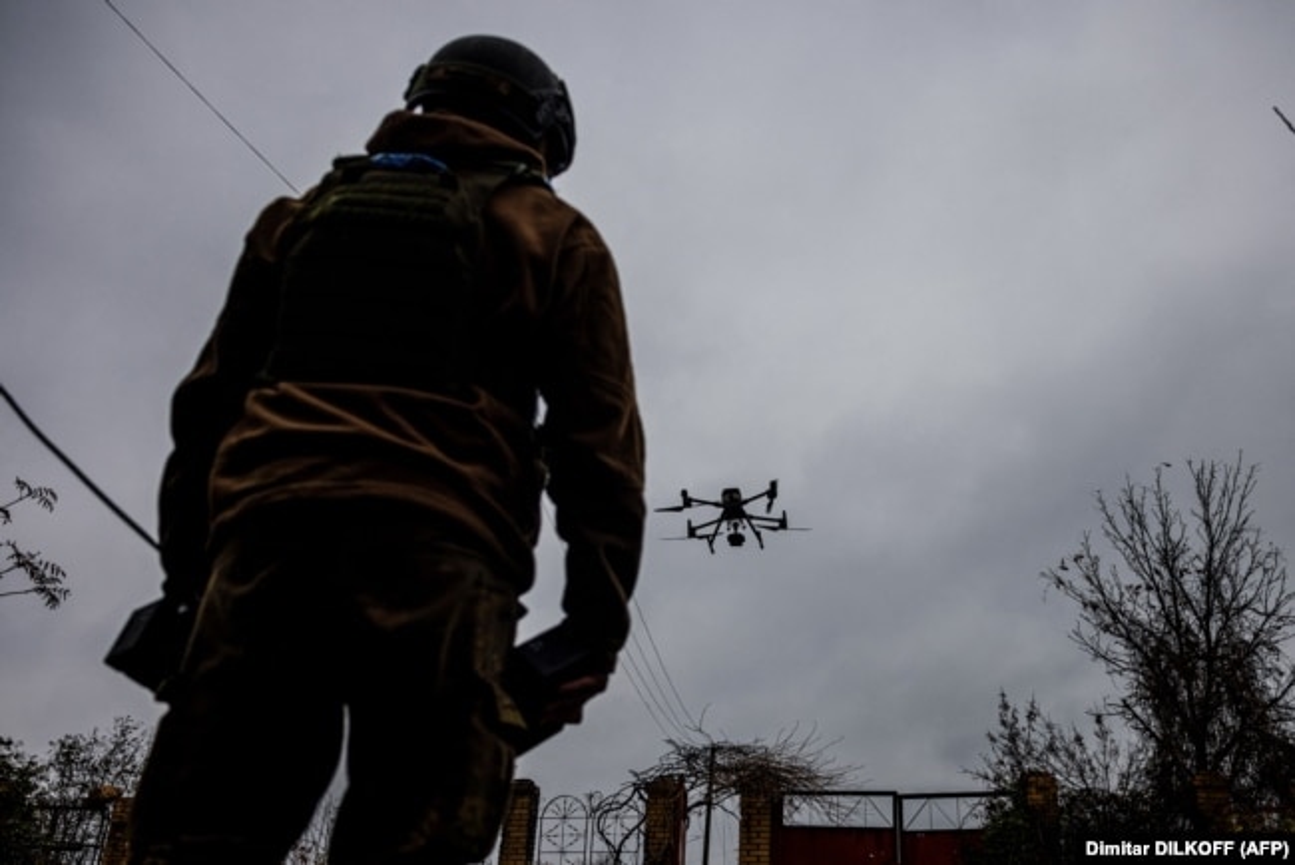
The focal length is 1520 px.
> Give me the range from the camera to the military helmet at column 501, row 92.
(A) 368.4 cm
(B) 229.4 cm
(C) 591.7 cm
(B) 229.4 cm
